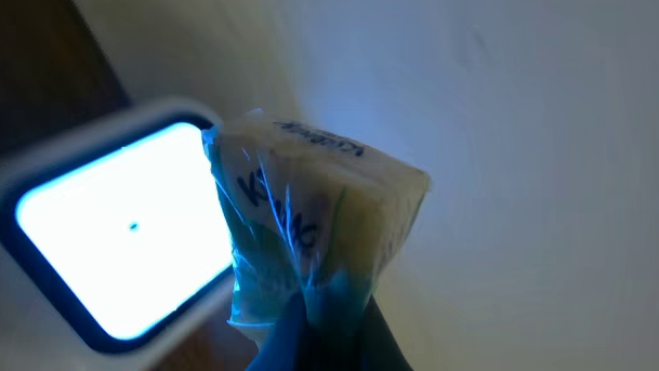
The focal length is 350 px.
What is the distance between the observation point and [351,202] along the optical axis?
7.0cm

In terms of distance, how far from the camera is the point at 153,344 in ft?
0.43

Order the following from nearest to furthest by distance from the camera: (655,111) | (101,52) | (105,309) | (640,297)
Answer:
(105,309)
(655,111)
(640,297)
(101,52)

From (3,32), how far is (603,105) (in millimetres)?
296

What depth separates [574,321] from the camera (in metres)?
0.19

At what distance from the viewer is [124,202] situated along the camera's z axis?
0.440ft

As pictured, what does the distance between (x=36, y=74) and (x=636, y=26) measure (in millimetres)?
286

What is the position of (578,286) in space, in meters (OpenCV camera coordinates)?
(0.129, 0.052, 0.182)

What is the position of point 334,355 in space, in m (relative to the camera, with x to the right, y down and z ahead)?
(0.001, 0.030, 0.063)

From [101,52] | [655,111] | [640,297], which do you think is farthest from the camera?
[101,52]

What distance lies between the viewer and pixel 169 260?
0.463 ft

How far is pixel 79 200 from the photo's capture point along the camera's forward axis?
0.406ft

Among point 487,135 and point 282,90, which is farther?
point 282,90

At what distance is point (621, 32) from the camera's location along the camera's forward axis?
139 mm

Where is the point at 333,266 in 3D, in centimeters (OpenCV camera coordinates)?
(0.1, 1.7, 7.3)

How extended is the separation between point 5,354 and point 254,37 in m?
0.17

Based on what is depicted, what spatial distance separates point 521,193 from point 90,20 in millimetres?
284

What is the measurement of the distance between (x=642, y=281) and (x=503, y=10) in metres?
0.14

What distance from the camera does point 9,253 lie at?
0.11 meters

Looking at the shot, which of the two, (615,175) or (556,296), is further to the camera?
(556,296)

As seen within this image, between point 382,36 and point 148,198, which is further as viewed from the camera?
point 382,36

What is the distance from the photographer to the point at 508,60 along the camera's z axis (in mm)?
156

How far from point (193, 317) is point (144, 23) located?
183 millimetres
